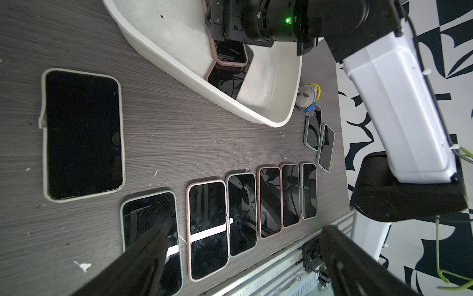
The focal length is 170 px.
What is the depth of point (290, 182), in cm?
44.2
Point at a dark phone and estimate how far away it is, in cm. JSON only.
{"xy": [81, 120], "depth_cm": 21.7}
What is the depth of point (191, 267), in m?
0.276
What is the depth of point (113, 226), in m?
0.228
